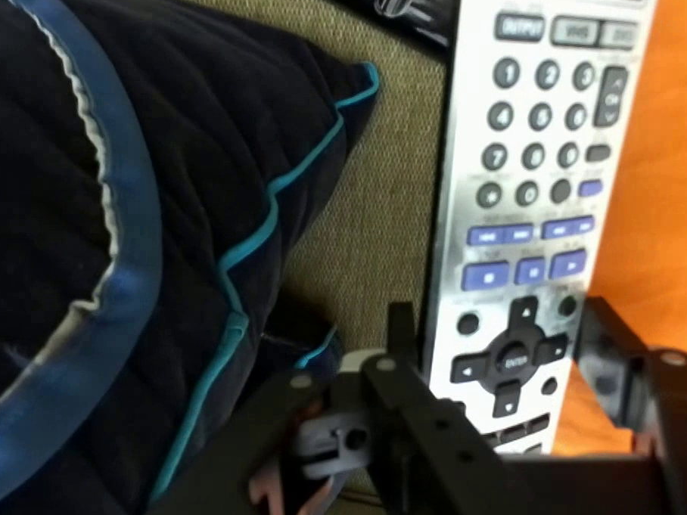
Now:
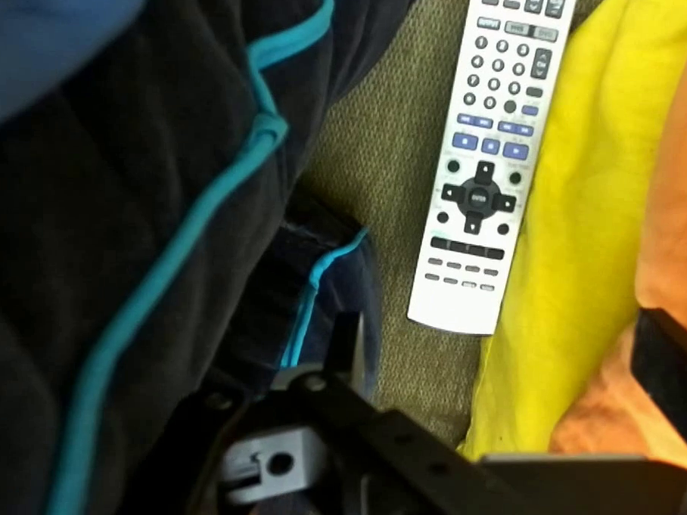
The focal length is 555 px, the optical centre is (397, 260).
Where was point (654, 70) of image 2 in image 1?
hidden
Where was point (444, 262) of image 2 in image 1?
hidden
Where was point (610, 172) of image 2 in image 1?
hidden
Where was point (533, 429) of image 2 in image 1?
hidden
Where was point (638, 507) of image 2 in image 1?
on the gripper
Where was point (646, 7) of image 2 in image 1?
hidden
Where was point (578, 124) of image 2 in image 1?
hidden
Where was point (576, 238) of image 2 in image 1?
hidden
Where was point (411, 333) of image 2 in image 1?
hidden
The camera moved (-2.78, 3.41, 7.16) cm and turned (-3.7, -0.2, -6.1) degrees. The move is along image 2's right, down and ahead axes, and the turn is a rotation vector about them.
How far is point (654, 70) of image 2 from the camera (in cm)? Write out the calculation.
In image 1: hidden, so can't triangulate
Depth ≈ 23.5 cm
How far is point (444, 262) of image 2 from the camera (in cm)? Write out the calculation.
In image 1: hidden, so can't triangulate
Depth ≈ 31.1 cm
